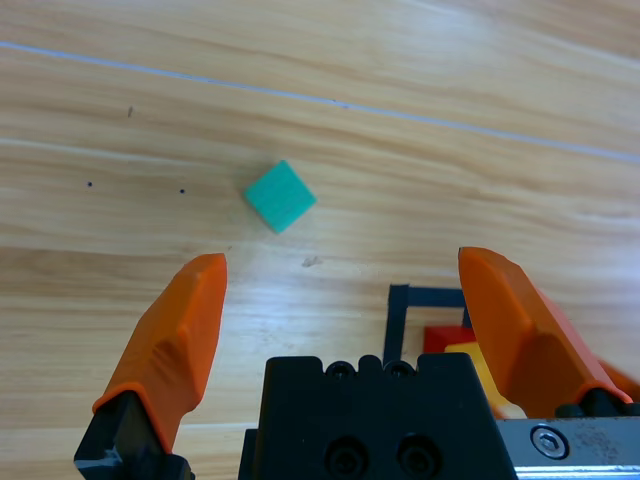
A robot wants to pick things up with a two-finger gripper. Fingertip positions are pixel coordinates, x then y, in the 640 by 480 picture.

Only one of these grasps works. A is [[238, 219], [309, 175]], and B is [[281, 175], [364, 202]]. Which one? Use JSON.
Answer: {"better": "A", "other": "finger_hits_object"}

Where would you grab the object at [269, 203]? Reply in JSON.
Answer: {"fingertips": [[246, 223], [304, 174]]}

